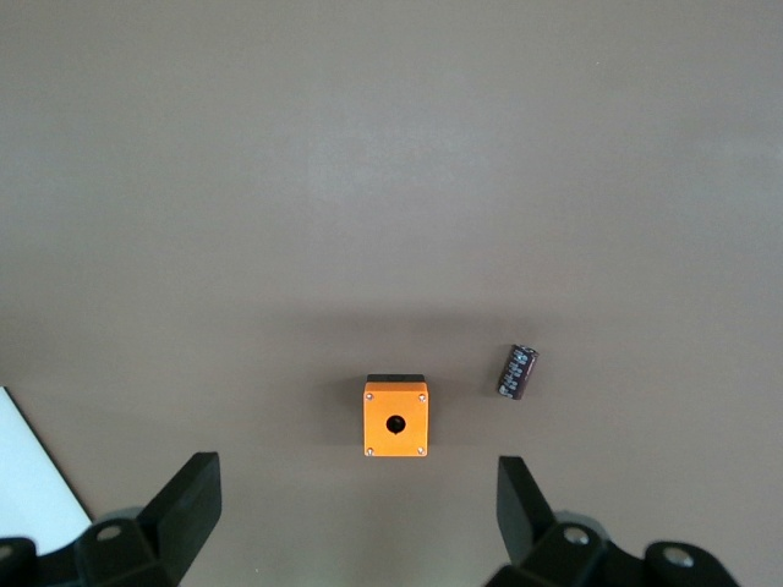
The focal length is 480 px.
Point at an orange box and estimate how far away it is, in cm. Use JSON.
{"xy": [395, 398], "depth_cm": 53.3}
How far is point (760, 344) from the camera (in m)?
0.585
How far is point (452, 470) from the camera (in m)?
0.611
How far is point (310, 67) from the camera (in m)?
0.532
